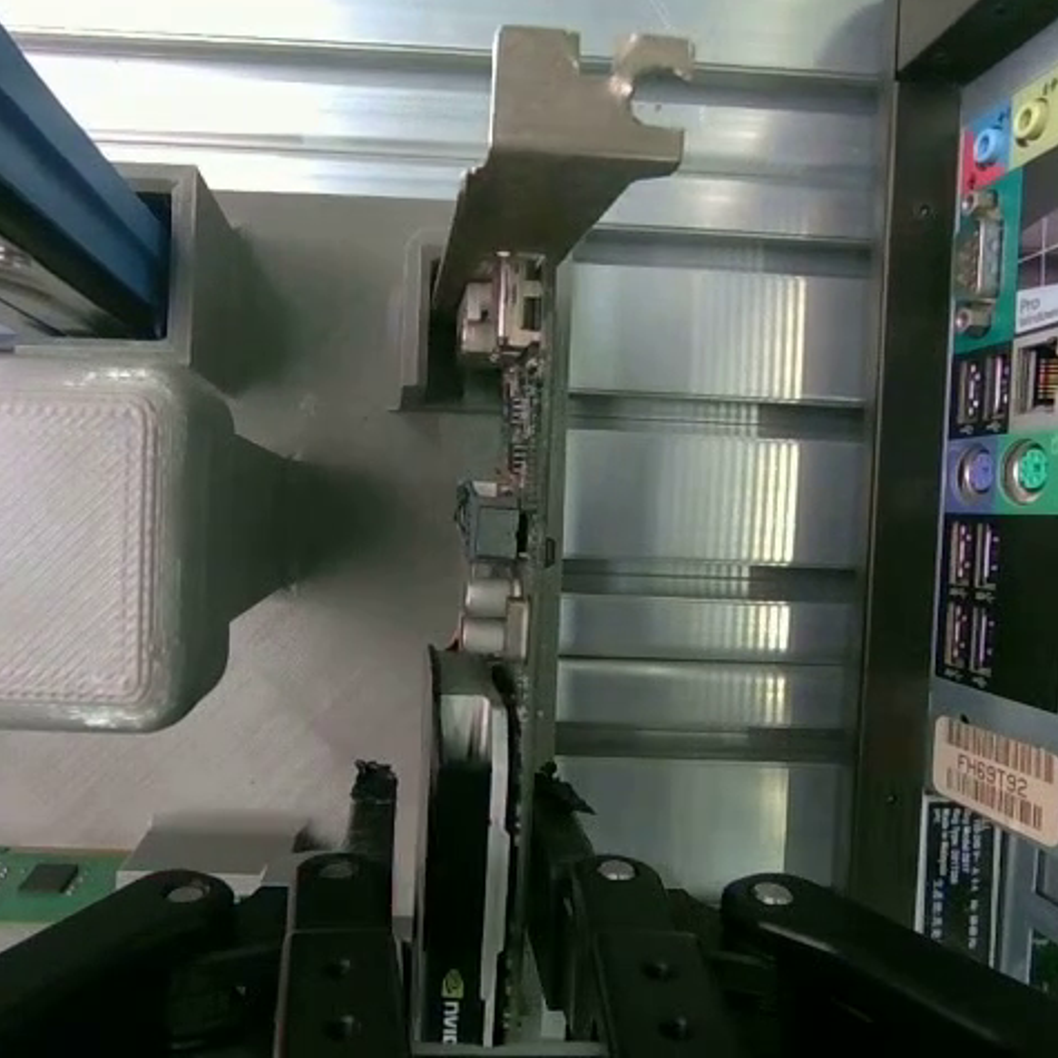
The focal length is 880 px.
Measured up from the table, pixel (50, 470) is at 5.6 inches.
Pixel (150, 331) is 1.5 inches above the table.
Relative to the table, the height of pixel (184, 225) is 1.6 inches.
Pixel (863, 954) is 4.8 inches above the table.
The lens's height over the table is 8.2 inches.
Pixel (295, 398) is 0.0 inches above the table.
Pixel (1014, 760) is 1.8 inches above the table.
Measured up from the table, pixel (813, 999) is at 4.7 inches.
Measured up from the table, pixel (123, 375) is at 5.5 inches.
